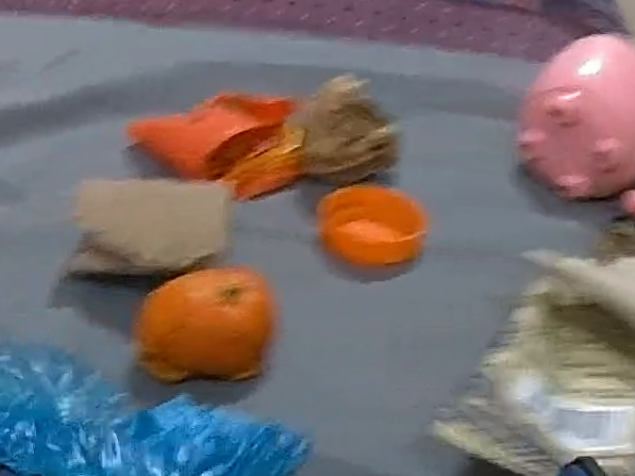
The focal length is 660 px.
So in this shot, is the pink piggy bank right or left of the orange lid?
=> right
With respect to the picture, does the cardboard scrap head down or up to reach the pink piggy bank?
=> up
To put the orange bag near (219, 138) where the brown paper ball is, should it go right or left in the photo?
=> right
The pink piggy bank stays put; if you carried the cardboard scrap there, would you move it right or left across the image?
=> right
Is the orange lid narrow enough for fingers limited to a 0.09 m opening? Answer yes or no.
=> yes
